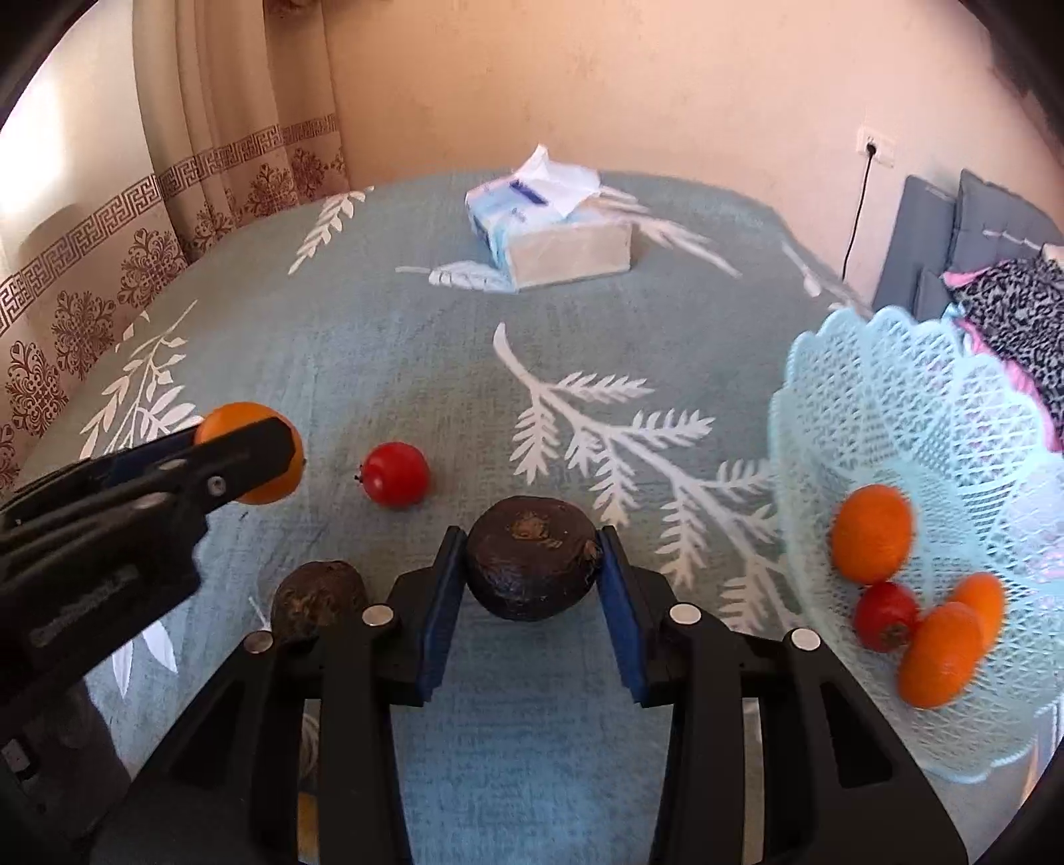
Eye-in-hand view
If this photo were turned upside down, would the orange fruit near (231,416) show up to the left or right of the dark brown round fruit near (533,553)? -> right
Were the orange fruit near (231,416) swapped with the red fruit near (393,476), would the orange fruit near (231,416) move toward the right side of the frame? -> yes
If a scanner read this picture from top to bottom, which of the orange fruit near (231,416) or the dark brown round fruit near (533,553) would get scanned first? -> the orange fruit
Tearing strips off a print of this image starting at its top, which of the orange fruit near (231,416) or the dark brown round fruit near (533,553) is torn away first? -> the orange fruit
